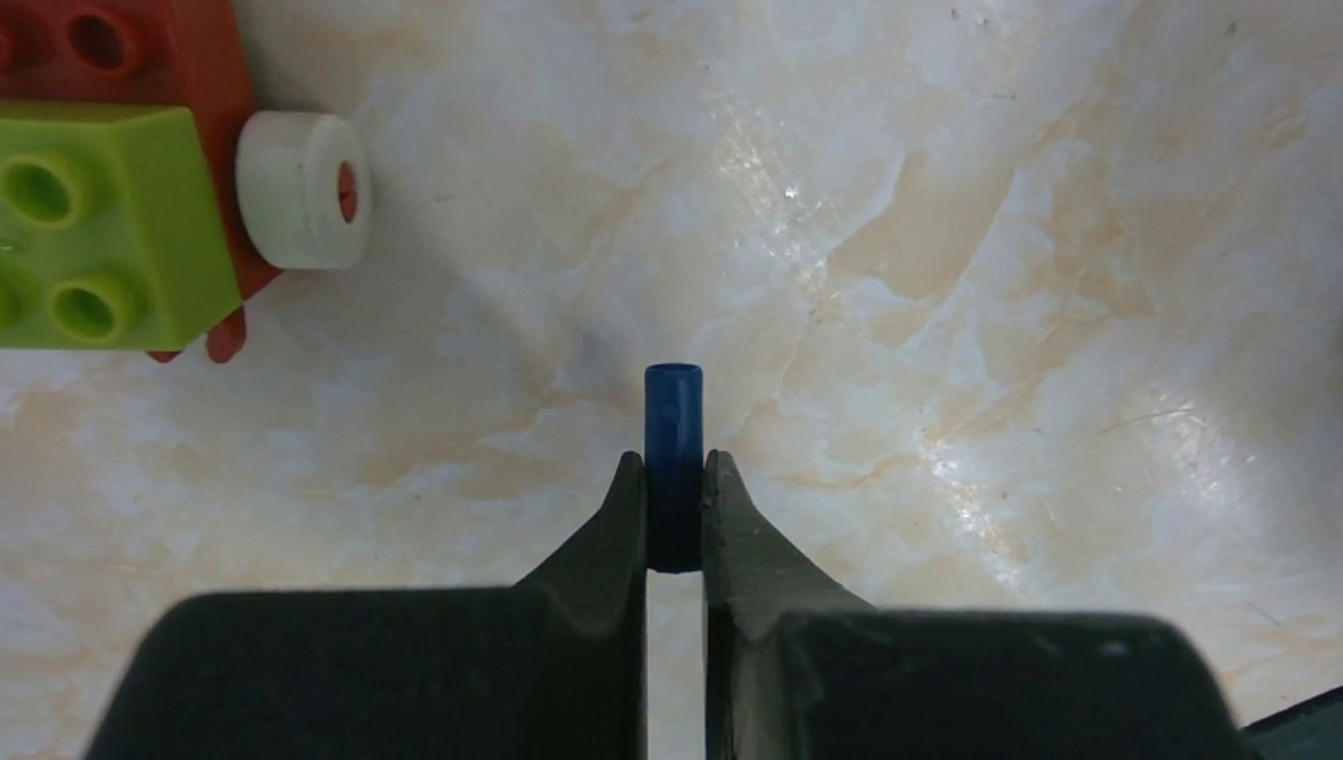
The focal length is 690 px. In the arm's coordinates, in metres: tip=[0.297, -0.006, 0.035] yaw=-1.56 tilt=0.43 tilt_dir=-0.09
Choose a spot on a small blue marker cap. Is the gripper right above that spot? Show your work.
Small blue marker cap: at (673, 404)
Going straight down, the gripper lands at: (679, 424)
Error right in the image ≈ -0.003 m
Error up in the image ≈ 0.024 m
Image right, in the arm's axes = (cos(yaw), sin(yaw)) = (cos(-1.56), sin(-1.56)) = (0.011, -1.000)
Image up, in the arm's axes = (-sin(yaw), cos(yaw)) = (1.000, 0.011)
Move = error right × image right + error up × image up = -0.003 × (0.011, -1.000) + 0.024 × (1.000, 0.011) = (0.024, 0.003) m
Target = tip + move = (0.297, -0.006) + (0.024, 0.003) = (0.321, -0.003) m
Length of the move = √(0.024² + 0.003²) = 0.024 m
Lined up (within 0.02 m)? 0.024 ≥ 0.02, so no
